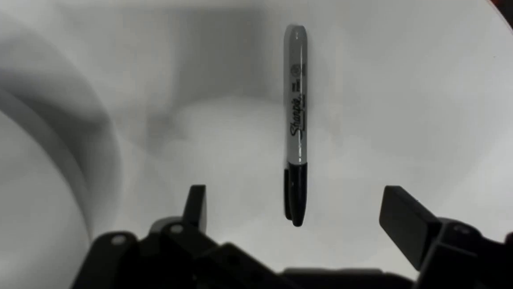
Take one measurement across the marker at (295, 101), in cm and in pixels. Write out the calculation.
True size ≈ 13.4 cm
Endpoints: (295, 25), (295, 225)
Apparent size = 225 - 25 = 200 px
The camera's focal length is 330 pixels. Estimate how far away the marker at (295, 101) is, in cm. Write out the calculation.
Distance from the camera = focal length * true size / apparent size = 330 * 13.4 / 200 = 22.1 cm
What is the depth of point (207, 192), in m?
0.229
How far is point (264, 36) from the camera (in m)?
0.194
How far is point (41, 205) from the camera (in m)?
0.211
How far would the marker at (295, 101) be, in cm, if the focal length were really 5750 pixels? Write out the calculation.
Distance from the camera = focal length * true size / apparent size = 5750 * 13.4 / 200 = 385.2 cm
